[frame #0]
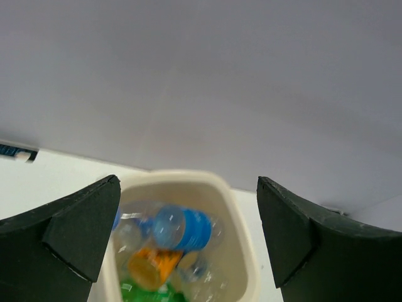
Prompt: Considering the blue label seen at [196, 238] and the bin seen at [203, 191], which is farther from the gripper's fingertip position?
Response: the bin

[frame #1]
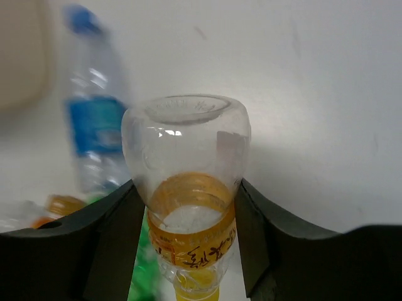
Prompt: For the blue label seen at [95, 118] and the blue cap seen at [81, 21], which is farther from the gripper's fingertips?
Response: the blue cap

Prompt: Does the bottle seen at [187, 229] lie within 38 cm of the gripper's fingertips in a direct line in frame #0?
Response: yes

